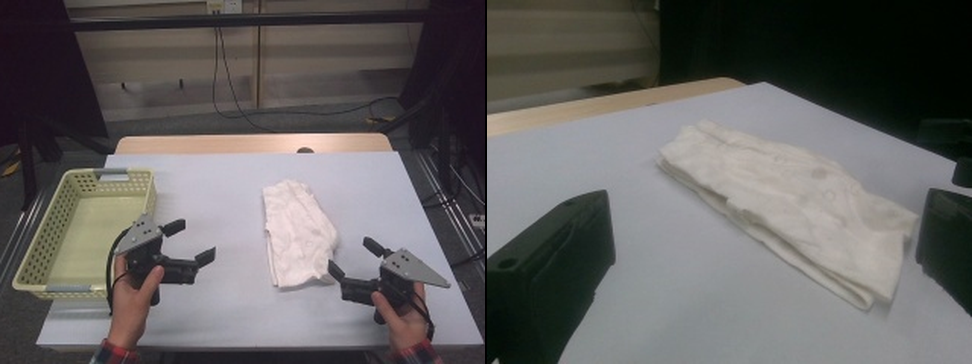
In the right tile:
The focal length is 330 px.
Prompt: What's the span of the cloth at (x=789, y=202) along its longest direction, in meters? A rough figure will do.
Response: 0.26 m

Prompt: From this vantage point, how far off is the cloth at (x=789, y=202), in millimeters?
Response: 314 mm

